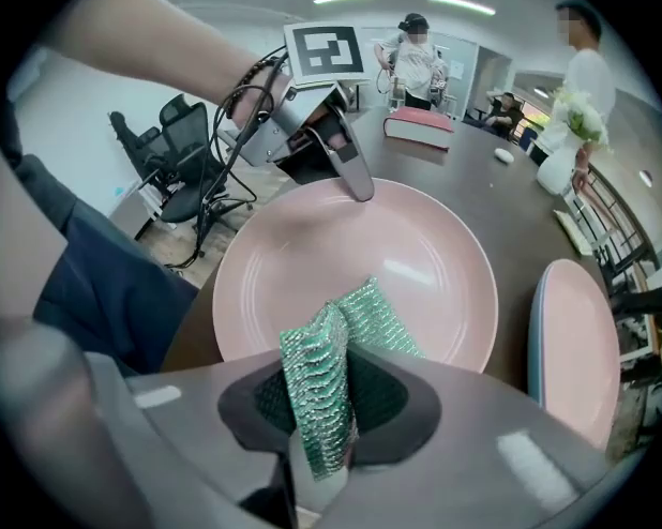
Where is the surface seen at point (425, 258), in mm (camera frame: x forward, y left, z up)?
(156, -99, 6)

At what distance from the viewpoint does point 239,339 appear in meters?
0.121

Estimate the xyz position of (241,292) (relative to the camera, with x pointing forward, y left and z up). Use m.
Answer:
(0.145, 0.087, -0.028)

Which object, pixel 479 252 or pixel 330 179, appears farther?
pixel 330 179

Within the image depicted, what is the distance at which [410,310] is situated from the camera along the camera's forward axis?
0.137m

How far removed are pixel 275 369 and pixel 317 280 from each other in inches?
3.89

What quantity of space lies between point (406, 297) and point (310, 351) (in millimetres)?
107

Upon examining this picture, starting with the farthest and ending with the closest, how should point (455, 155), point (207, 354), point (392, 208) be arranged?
point (455, 155) → point (392, 208) → point (207, 354)

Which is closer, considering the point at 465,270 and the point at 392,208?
the point at 465,270

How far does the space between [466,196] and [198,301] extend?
413 mm

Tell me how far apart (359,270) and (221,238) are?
1.492 metres

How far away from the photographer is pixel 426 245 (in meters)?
0.161

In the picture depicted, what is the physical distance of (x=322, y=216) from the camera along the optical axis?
0.617ft

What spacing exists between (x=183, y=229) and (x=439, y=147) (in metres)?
2.207

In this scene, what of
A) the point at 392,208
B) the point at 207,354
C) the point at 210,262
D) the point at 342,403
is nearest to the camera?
the point at 342,403

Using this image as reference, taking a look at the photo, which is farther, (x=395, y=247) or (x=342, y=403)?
(x=395, y=247)

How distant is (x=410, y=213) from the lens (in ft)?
0.571

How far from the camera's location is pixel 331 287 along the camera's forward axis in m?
0.154

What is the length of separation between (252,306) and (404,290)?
0.147 metres

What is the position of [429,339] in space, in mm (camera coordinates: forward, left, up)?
(122, -86, -66)

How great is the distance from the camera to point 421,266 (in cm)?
15.4

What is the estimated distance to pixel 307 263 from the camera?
0.558 ft

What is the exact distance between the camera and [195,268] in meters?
1.131
